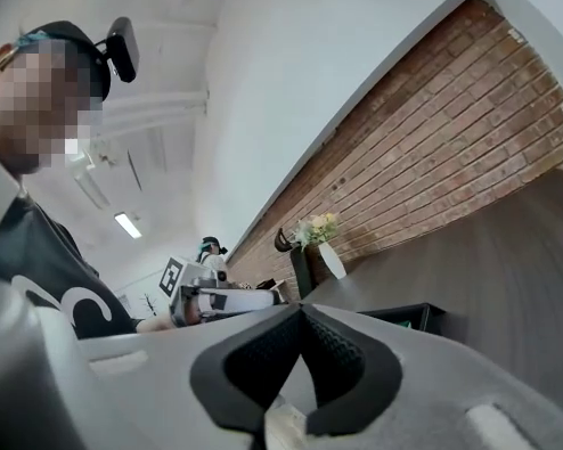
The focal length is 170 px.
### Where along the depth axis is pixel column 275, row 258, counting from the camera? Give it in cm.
182.4 centimeters

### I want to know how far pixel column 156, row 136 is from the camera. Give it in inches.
75.8 inches

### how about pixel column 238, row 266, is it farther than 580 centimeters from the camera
no

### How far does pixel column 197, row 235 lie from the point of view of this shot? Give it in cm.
442.3 centimeters

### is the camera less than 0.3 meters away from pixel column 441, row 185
no

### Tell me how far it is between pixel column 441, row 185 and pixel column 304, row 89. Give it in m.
0.750 meters

